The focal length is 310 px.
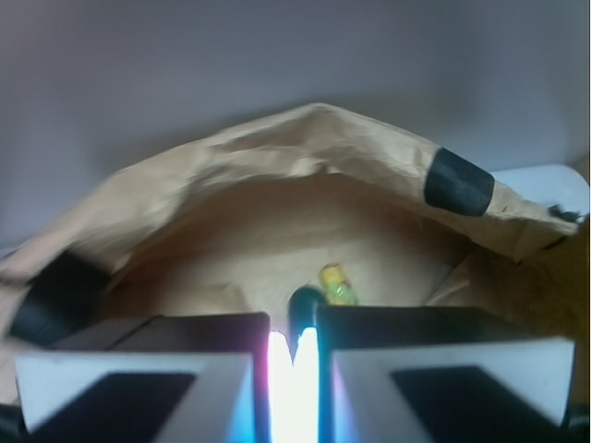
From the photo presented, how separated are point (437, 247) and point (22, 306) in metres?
0.201

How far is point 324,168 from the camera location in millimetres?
125

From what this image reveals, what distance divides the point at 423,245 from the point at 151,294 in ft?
0.558

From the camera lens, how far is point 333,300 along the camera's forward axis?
18.1 cm

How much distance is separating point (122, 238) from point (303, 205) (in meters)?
0.102

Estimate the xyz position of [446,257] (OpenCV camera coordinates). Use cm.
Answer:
(10.0, 1.9, 18.0)

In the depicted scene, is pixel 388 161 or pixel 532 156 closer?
pixel 388 161

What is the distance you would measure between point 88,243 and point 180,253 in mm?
87

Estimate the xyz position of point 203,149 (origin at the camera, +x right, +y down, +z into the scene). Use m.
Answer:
(-0.028, -0.027, 0.109)

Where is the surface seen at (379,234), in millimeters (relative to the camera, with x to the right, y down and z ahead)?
(60, 5, 185)

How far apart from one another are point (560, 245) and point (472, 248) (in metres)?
0.101

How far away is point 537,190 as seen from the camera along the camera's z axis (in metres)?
0.187

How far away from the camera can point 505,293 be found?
6.56 inches

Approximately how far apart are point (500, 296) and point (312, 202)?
0.122m

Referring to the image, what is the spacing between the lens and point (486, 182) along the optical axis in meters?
0.085

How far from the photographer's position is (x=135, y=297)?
0.188 meters

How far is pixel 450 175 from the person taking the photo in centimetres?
8.9

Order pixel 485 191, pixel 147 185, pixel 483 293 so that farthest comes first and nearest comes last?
pixel 483 293 > pixel 147 185 > pixel 485 191

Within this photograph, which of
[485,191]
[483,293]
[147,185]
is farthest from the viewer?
[483,293]

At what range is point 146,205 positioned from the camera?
10.8cm

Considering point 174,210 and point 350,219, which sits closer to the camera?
point 174,210

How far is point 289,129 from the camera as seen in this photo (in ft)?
0.373

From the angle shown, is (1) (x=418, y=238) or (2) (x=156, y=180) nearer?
(2) (x=156, y=180)
